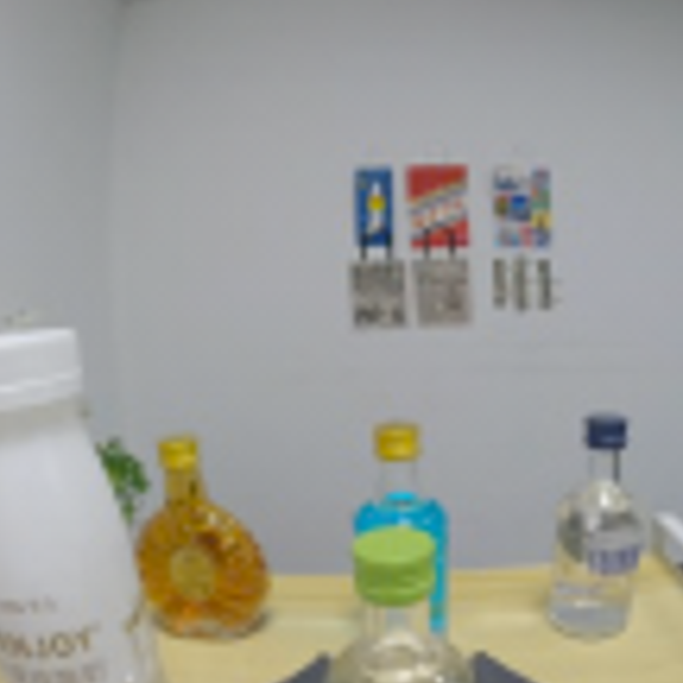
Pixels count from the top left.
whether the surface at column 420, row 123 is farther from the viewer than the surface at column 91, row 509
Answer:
yes
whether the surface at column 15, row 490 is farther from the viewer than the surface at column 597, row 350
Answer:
no
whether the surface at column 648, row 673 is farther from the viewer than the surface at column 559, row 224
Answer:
no
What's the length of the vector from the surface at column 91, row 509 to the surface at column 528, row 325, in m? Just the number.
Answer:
1.87
